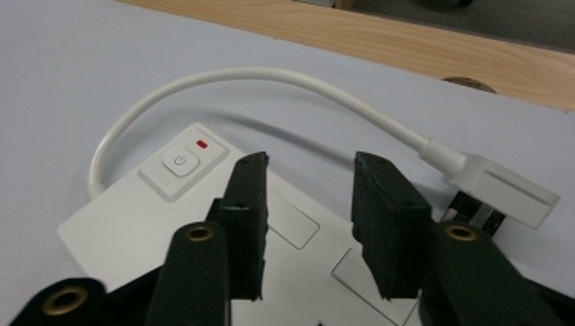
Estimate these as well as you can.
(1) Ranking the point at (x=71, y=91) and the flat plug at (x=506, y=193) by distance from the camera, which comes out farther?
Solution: point at (x=71, y=91)
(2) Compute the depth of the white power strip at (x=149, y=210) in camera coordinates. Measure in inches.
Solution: 5.8
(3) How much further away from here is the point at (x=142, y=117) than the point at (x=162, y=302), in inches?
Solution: 6.6
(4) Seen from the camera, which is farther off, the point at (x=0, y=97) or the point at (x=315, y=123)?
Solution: point at (x=0, y=97)
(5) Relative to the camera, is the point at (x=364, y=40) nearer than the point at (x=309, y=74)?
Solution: no
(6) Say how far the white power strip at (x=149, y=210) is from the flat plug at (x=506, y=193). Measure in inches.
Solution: 5.9
